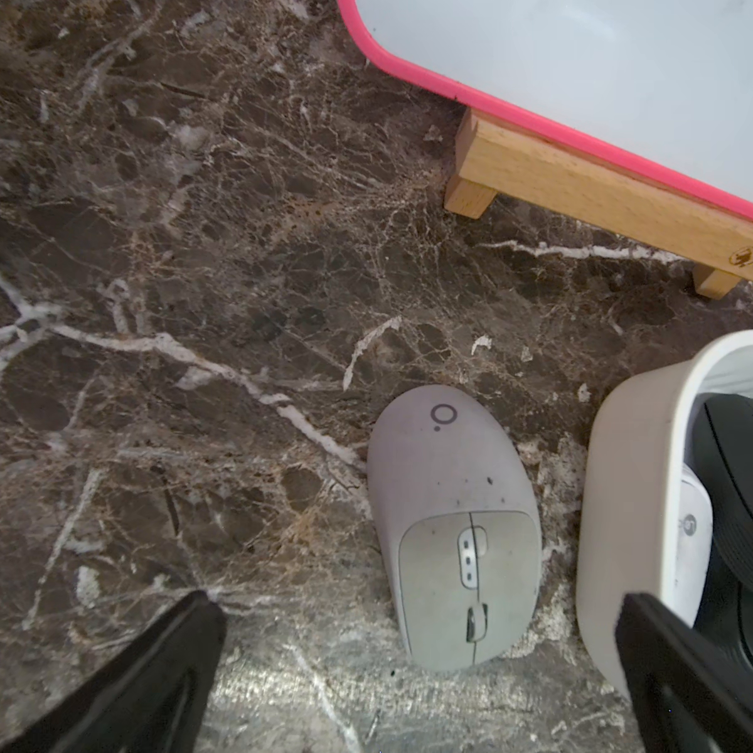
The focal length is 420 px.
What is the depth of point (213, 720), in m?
0.16
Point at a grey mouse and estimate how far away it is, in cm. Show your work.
Location: (457, 521)
Edges: (380, 543), (537, 505)
Size in pixels = sqrt((537 - 380)^2 + (543 - 505)^2) = 162 px
True size: about 6.2 cm
Depth = focal length * true size / size in pixels = 420 * 6.2 / 162 = 16.1 cm
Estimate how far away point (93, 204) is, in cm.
16.7
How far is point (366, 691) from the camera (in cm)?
17.4
